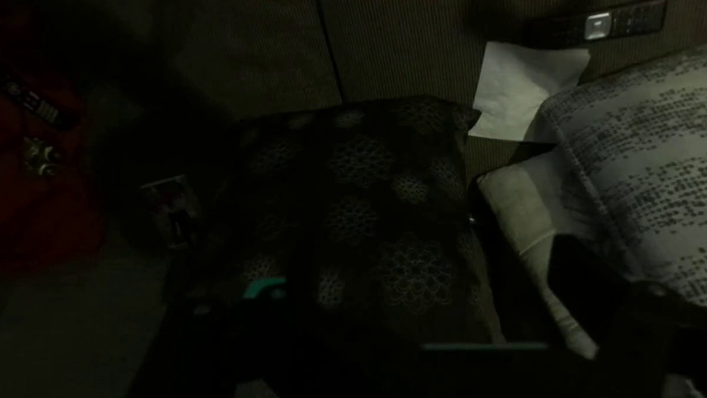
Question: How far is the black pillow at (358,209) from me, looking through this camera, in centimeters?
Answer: 56.7 centimeters

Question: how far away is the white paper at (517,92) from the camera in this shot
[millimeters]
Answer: 713 millimeters

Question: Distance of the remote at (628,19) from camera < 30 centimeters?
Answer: no

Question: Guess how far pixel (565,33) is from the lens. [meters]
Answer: 0.657 meters

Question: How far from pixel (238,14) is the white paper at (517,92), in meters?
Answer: 0.484 meters

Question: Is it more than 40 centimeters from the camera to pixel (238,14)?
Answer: yes

